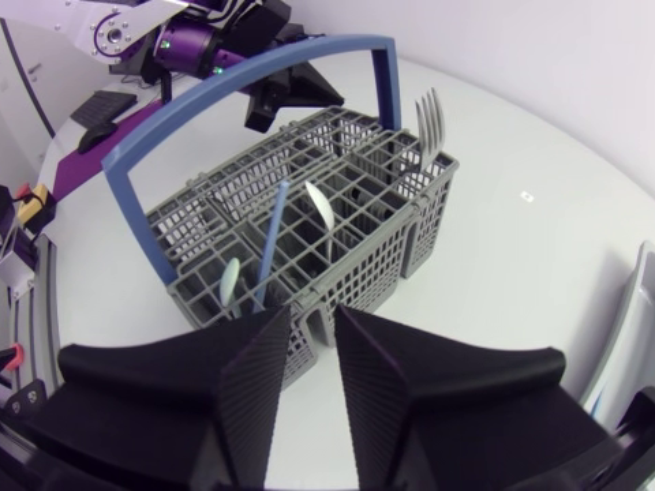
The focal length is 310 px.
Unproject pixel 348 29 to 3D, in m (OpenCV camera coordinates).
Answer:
(0.070, -0.649, 0.768)

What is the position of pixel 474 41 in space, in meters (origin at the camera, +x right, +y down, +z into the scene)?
(0.321, -0.431, 0.504)

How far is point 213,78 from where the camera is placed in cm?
13.1

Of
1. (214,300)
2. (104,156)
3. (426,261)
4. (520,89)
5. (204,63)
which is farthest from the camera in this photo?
(104,156)

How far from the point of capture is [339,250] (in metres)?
0.186

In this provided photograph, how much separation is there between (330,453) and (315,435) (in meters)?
0.020

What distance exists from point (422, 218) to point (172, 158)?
453 millimetres

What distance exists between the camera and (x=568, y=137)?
0.434m

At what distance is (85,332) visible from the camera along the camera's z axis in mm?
286

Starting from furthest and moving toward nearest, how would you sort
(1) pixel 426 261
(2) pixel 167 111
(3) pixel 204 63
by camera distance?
(1) pixel 426 261 → (3) pixel 204 63 → (2) pixel 167 111

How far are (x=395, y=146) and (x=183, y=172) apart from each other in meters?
0.361

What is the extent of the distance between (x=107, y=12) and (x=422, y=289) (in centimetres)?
39.1

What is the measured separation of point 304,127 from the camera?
27.3cm

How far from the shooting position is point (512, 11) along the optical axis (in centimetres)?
38.5

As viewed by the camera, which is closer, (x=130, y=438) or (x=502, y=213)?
(x=130, y=438)

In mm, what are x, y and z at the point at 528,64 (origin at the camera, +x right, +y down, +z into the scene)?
(403, -348, 438)

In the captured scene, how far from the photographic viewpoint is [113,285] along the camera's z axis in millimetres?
328

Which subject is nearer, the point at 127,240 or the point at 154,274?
the point at 154,274

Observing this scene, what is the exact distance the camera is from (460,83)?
57.4cm

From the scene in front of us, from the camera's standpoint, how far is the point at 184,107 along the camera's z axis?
0.405 feet

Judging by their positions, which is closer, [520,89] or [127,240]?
[127,240]

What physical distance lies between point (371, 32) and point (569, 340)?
850 millimetres

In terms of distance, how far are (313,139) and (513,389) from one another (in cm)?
25.5
